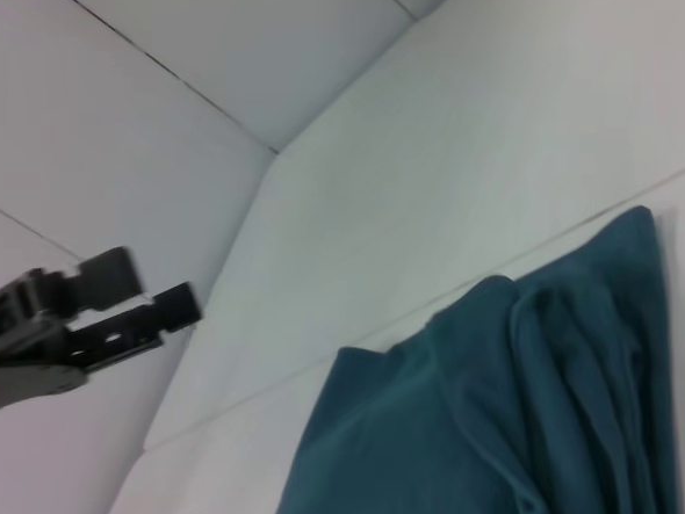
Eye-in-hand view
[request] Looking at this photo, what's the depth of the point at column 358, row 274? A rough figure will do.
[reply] 27 inches
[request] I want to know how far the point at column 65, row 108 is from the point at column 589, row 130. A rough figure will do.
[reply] 34 inches
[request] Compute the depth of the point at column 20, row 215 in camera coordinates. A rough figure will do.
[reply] 39 inches
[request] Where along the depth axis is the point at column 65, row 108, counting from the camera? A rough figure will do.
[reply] 43 inches
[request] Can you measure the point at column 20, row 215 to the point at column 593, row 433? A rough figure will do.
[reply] 35 inches
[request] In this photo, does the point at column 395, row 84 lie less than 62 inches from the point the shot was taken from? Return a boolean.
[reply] true
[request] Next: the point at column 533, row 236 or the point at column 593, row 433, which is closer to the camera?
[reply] the point at column 593, row 433
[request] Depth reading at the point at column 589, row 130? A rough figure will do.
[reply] 19 inches
